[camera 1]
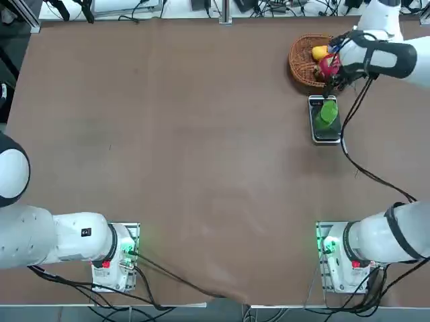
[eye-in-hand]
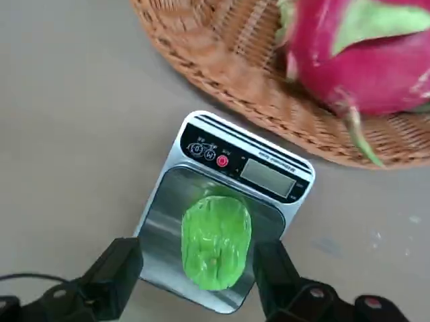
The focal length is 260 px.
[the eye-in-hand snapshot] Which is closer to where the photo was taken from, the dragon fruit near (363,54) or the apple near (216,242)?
the dragon fruit
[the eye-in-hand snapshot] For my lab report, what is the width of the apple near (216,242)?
0.058 m
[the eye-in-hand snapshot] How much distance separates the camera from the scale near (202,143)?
0.265 m
